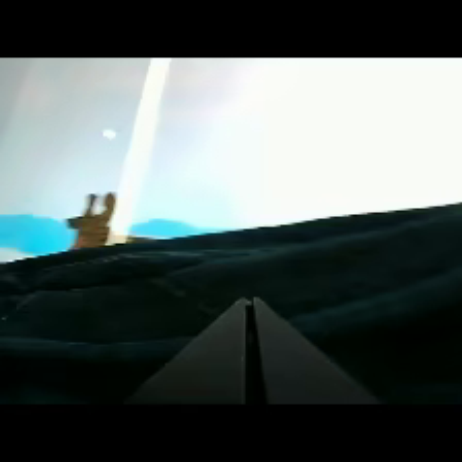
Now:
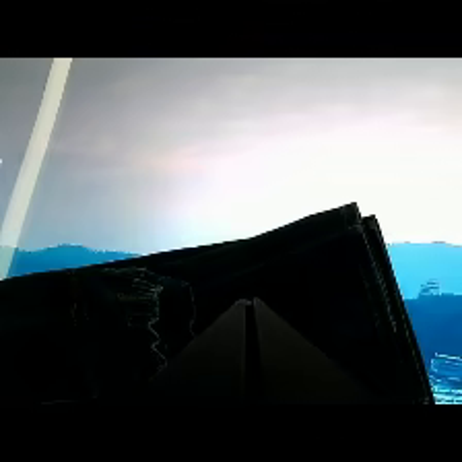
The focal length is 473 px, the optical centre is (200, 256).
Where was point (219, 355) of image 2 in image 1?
on the gripper
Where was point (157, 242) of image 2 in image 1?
[322, 198]
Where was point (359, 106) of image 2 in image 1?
out of view
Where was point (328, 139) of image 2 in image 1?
out of view
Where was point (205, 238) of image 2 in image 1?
[414, 188]
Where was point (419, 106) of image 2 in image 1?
out of view
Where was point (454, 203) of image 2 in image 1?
out of view
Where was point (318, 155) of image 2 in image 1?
out of view
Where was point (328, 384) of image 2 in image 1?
on the gripper
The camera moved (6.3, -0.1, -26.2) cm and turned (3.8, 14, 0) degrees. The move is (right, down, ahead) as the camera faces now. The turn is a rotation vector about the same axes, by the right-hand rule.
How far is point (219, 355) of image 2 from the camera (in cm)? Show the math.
Match in image 1: it moves with the camera, so can't triangulate
Depth by eye: about 11.9 cm
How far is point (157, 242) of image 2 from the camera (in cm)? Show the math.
Match in image 1: (322, 198)
Lens distortion: small
Without the rotation = (322, 198) rotated by (-3.8, -14, 0) degrees = (203, 231)
Parallax in x = 203 - 157 = 46 px
Pixels from centre = 203 - 200 = 3 px
Depth = (focal length * move right - pixels from centre * move ahead) / parallax = (473 * 6.3 - 3 * (-26.2)) / 46 = (2979.9 - (-78.6)) / 46 = 3058.5 / 46 = 66.5 cm
